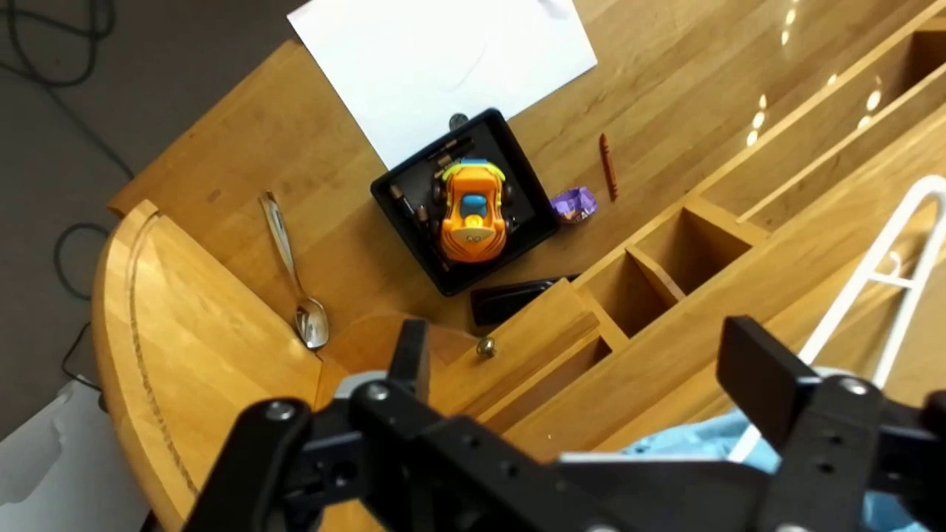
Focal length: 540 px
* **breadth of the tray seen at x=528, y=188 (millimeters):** 177
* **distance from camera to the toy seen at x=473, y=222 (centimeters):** 62.3
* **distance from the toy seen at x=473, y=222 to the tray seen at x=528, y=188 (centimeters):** 9.4
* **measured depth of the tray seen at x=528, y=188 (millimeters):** 668
